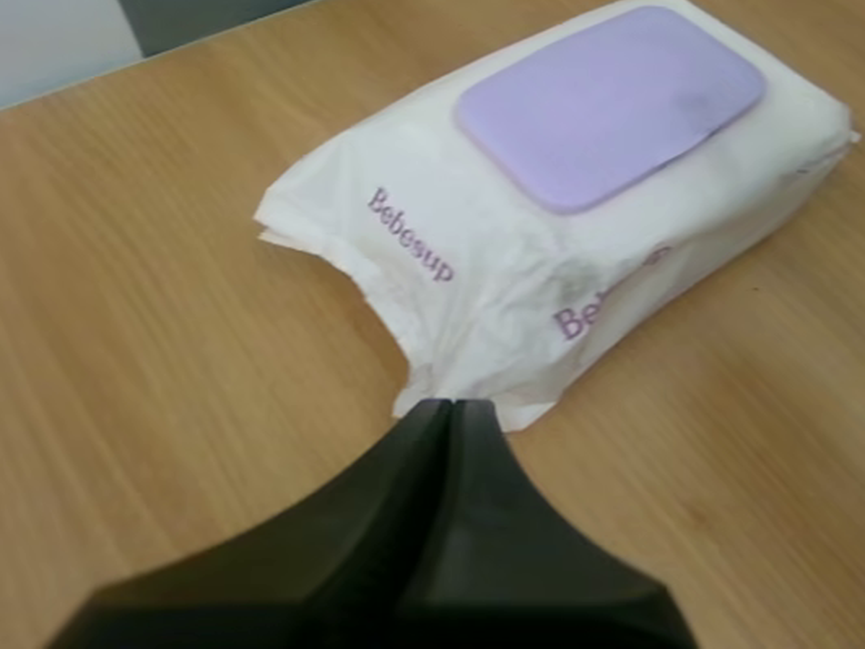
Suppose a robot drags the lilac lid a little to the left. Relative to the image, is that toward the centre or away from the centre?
toward the centre
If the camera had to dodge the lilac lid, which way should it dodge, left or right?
left
